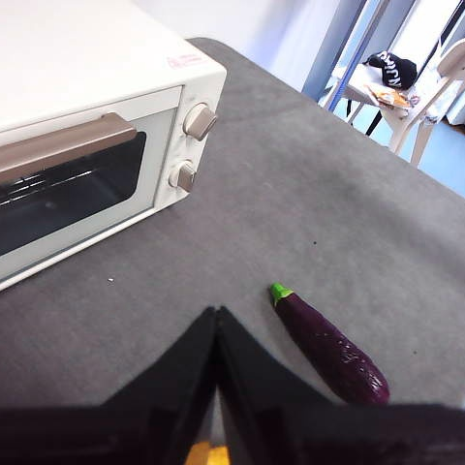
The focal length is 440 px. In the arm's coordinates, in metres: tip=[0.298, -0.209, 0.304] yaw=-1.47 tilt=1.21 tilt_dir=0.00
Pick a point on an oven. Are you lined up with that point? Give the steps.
Oven: at (45, 146)
Spot straight below the gripper: below the picture
Gap right in the picture ≈ -0.103 m
Gap up in the picture ≈ 0.198 m
Picture right, in the arm's axes = (cos(yaw), sin(yaw)) = (cos(-1.47), sin(-1.47)) = (0.101, -0.995)
Picture up, in the arm's axes = (-sin(yaw), cos(yaw)) = (0.995, 0.101)
Move = gap right · picture right + gap up · picture up = -0.103 · (0.101, -0.995) + 0.198 · (0.995, 0.101) = (0.187, 0.122) m
Goal = tip + move = (0.298, -0.209) + (0.187, 0.122) = (0.485, -0.087) m
Length of the move = √(0.187² + 0.122²) = 0.223 m
Lined up (within 0.02 m)? 0.223 ≥ 0.02, so no
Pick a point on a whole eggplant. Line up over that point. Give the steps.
Whole eggplant: at (330, 346)
Spot straight below the gripper: below the picture
Gap right in the picture ≈ 0.185 m
Gap up in the picture ≈ 0.189 m
Picture right, in the arm's axes = (cos(yaw), sin(yaw)) = (cos(-1.47), sin(-1.47)) = (0.101, -0.995)
Picture up, in the arm's axes = (-sin(yaw), cos(yaw)) = (0.995, 0.101)
Move = gap right · picture right + gap up · picture up = 0.185 · (0.101, -0.995) + 0.189 · (0.995, 0.101) = (0.207, -0.165) m
Goal = tip + move = (0.298, -0.209) + (0.207, -0.165) = (0.505, -0.374) m
Length of the move = √(0.207² + (-0.165)²) = 0.265 m
Lined up to begin with (within 0.02 m)? 0.265 ≥ 0.02, so no
